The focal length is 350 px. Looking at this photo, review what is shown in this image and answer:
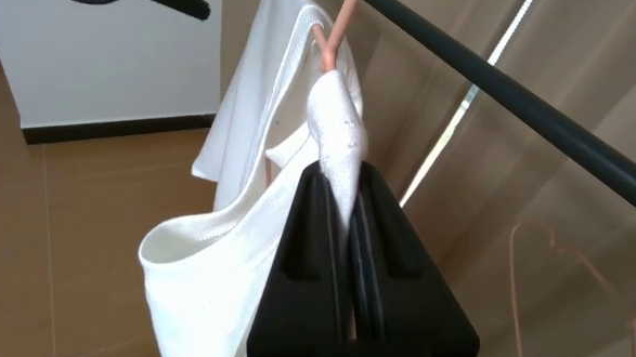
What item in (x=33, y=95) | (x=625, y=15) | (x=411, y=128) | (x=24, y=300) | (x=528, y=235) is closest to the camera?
(x=625, y=15)

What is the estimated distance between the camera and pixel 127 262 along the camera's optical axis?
134.6 cm

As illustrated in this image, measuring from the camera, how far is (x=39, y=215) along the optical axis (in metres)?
1.375

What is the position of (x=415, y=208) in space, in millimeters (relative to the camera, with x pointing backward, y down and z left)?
(-752, 65, -212)

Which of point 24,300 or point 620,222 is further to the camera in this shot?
point 24,300

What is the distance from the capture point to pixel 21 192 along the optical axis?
1.424 meters

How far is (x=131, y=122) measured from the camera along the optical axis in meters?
1.792

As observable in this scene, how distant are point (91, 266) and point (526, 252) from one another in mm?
1414

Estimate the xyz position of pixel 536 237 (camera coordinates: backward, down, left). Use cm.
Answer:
(-56.0, 9.6, -35.5)

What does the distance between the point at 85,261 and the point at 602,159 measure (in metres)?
1.544

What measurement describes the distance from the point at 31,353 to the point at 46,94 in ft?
3.447

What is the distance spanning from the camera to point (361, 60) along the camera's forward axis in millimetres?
845

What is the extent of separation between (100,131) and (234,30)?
89.6cm

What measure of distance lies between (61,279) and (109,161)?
0.643 meters

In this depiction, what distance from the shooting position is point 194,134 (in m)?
2.021

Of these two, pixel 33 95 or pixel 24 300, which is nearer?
pixel 24 300

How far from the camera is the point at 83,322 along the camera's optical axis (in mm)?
1149

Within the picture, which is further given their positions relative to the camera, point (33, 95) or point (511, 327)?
point (33, 95)

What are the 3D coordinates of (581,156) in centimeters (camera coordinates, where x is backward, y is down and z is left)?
(-34.9, -2.2, -26.6)

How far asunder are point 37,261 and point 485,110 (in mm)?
1525

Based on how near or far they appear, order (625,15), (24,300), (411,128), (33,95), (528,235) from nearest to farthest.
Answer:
(625,15) < (528,235) < (411,128) < (24,300) < (33,95)

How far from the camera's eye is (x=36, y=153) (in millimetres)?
1587

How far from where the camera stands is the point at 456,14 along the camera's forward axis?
636 millimetres
